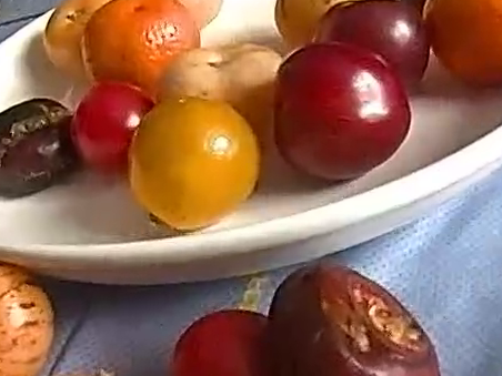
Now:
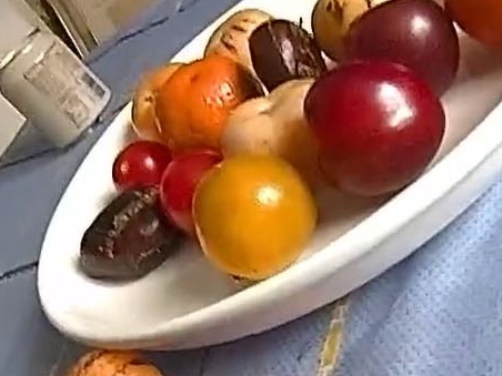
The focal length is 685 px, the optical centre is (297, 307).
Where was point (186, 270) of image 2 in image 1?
[79, 201]
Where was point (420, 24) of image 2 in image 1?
[402, 30]
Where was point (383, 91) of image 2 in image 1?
[361, 79]
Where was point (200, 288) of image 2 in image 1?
[95, 224]
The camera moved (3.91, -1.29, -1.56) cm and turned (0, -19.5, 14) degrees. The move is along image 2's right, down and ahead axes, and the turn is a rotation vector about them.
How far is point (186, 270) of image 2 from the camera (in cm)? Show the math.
In image 1: (79, 201)
Lens distortion: too large to triangulate
Estimated depth ≈ 25.6 cm
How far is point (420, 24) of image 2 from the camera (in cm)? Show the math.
In image 1: (402, 30)
Lens distortion: too large to triangulate
Estimated depth ≈ 20.1 cm
